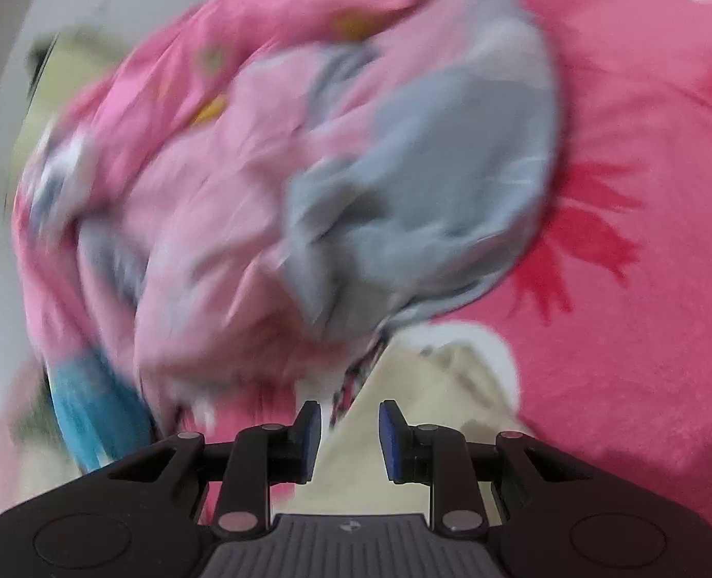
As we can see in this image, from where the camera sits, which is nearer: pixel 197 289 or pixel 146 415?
pixel 197 289

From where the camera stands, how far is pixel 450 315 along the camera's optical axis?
25.6 cm

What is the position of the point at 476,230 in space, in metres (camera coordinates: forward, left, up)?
(0.221, -0.072, 0.036)

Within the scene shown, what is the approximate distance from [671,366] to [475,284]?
5.54 inches

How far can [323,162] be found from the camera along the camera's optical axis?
24.0cm

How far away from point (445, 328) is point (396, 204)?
89mm

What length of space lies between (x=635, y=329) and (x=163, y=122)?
69.3 cm

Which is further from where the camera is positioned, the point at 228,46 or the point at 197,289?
the point at 228,46

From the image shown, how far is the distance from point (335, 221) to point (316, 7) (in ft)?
1.38

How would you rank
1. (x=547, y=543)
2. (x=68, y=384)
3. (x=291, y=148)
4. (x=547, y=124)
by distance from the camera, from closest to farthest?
(x=547, y=543), (x=547, y=124), (x=291, y=148), (x=68, y=384)

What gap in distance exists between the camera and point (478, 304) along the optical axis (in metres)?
0.24

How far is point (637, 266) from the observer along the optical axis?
0.16 meters

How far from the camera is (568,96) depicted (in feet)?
0.75

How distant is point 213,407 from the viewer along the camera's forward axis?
0.58 meters

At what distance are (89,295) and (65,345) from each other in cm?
11.4

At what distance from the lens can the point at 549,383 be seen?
0.18m

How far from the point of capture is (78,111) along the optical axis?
56.1cm

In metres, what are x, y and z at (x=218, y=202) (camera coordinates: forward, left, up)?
(0.257, 0.098, 0.063)

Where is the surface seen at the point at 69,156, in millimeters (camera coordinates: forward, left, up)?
(509, 505, 247)

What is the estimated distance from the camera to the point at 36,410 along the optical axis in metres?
0.91

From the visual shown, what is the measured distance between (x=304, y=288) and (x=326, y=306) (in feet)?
0.08

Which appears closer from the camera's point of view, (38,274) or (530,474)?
(530,474)

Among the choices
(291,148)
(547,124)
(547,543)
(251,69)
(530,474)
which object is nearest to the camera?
(547,543)
